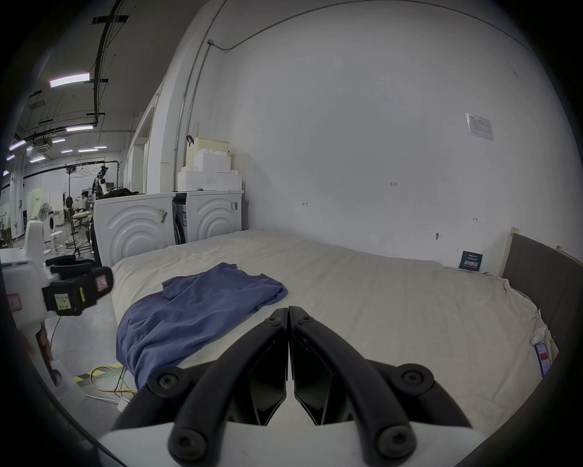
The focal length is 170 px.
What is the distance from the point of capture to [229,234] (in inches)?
48.51

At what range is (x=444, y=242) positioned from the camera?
81.6 cm

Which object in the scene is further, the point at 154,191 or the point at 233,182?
the point at 154,191

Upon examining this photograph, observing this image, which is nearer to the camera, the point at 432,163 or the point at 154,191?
the point at 432,163

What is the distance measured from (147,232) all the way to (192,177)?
513 millimetres

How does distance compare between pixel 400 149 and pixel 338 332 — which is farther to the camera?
pixel 400 149

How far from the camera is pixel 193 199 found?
109.5cm

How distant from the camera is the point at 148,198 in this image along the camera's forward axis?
0.807m

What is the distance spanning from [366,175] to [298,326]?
3.816ft

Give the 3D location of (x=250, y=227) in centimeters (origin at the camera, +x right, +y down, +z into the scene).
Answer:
(-41.8, -6.5, 169.8)

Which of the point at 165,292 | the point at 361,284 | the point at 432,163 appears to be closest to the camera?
the point at 165,292

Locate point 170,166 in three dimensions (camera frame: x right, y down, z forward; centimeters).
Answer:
(-138.0, -77.0, 156.2)

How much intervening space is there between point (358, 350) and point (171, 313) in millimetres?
500

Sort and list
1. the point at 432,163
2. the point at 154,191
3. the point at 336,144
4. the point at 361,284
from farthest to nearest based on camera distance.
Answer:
the point at 154,191 > the point at 336,144 > the point at 432,163 > the point at 361,284

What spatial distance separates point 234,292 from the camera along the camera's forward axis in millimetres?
514

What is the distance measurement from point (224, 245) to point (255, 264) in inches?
13.55

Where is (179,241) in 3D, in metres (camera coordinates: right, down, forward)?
(-0.828, 0.055, 1.100)

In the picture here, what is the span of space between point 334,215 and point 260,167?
2.693 ft

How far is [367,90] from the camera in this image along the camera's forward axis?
875 millimetres

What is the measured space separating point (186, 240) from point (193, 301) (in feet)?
2.723

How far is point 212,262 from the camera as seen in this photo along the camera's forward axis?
752 mm

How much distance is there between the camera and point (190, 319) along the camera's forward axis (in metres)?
0.384

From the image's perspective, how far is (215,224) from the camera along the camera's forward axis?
130.1cm
